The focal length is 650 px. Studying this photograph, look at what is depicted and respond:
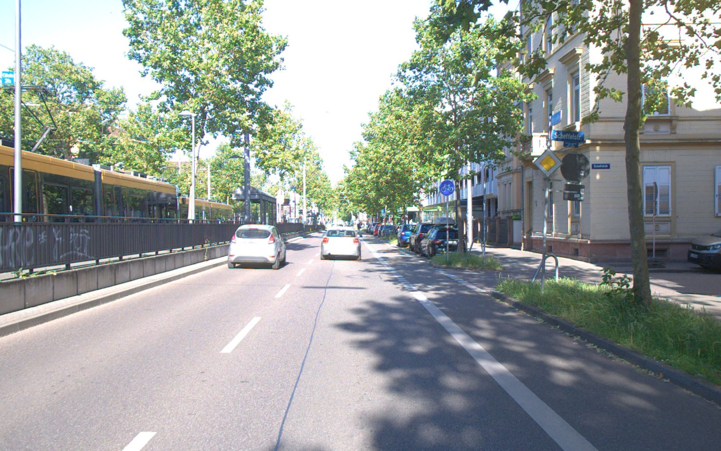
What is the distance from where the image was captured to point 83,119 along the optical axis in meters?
58.6

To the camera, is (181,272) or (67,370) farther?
(181,272)

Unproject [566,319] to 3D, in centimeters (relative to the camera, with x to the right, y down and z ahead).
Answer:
(321, 140, 1018)

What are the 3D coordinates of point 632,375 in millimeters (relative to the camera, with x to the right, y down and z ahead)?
(2904, 1521, 6982)

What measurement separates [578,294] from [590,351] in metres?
2.97

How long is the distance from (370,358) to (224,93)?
18.6 m

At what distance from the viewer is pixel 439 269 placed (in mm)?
22701

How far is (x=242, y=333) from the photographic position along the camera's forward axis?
29.9 feet

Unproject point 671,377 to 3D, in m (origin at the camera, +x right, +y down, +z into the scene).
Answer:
(3.25, 1.51, 6.81)

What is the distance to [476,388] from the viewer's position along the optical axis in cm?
632

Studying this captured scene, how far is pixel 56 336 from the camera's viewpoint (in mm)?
8629

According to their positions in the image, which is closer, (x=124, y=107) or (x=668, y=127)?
(x=668, y=127)

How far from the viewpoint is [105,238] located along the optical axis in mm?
13968

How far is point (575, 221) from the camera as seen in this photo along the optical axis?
2817 centimetres

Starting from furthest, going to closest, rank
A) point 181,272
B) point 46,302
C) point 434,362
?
point 181,272
point 46,302
point 434,362

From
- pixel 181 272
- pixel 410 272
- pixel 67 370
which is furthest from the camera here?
pixel 410 272

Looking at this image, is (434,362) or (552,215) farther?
(552,215)

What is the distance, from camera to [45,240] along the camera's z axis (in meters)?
11.2

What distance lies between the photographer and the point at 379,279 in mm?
18114

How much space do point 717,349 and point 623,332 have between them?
4.47ft

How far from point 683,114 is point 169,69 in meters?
19.9

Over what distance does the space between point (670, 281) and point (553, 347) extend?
12.3m

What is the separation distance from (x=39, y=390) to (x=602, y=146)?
76.7 ft
